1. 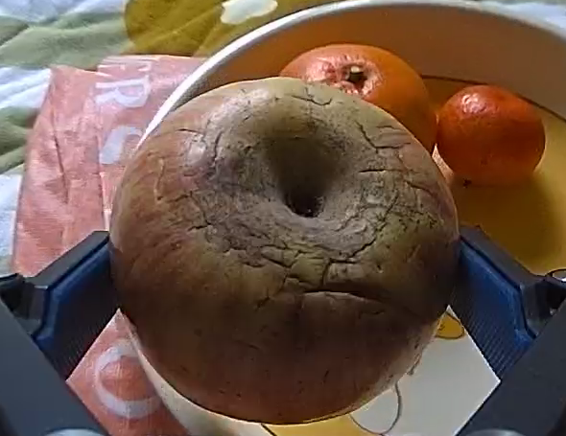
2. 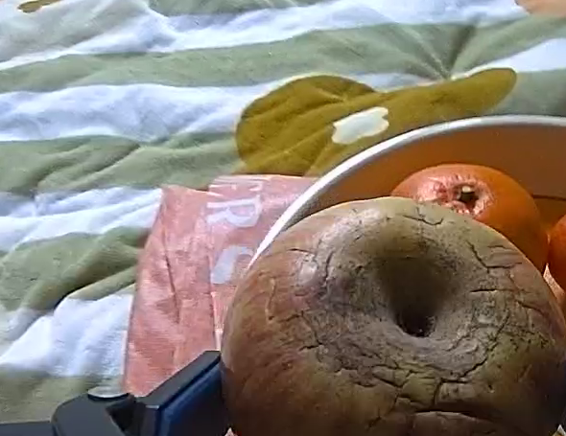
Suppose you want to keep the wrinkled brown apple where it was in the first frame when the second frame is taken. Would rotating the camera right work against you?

no

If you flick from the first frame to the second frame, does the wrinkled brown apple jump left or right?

right

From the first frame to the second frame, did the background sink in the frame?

yes

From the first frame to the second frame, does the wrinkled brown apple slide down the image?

yes

